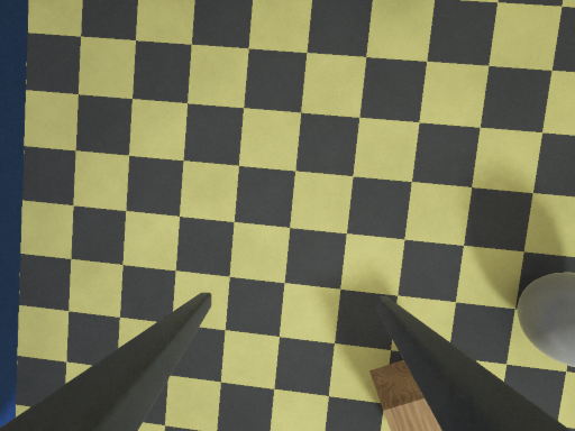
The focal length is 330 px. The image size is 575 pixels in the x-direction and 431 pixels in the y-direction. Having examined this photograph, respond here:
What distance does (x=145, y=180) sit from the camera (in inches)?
11.22

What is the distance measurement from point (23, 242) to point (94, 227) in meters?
0.070

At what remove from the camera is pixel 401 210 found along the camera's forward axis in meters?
0.273

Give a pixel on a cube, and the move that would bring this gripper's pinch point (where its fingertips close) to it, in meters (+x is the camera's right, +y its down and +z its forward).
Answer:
(402, 400), offset (0.080, 0.091, 0.073)

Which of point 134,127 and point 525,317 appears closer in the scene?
point 525,317

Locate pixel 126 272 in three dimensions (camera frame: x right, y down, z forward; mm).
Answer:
(-145, 51, 292)

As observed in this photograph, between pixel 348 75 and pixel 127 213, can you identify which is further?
pixel 127 213

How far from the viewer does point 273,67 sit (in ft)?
0.890

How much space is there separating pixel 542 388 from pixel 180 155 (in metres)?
0.369

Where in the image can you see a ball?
[550,315]

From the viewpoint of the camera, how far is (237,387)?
294 millimetres

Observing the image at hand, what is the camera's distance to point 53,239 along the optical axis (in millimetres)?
294

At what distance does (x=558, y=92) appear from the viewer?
0.849ft

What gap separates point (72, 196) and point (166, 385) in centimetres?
19.1

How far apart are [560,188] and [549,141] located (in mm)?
38

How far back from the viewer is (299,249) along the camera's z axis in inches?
11.06

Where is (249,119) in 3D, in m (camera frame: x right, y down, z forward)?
(-0.032, -0.081, 0.276)

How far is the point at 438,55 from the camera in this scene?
26.2cm
